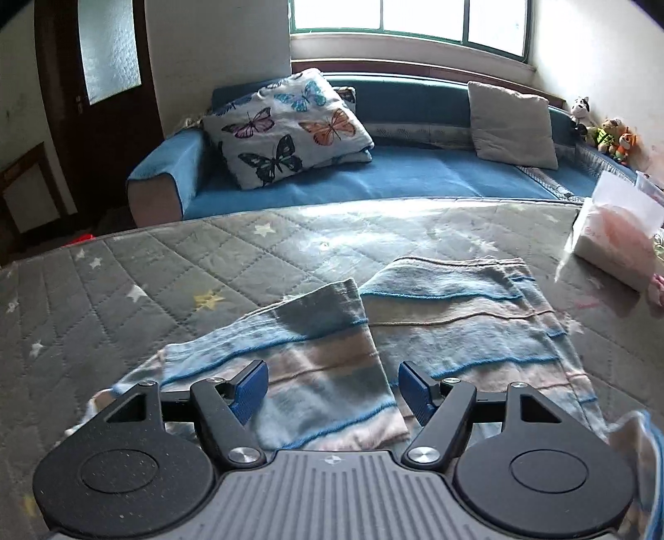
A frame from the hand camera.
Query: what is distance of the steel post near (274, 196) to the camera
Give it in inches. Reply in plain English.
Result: This image doesn't seem to have a steel post in it.
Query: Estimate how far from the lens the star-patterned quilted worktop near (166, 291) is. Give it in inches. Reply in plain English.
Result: The camera is separated from the star-patterned quilted worktop near (166, 291) by 10.1 inches.
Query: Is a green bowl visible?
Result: no
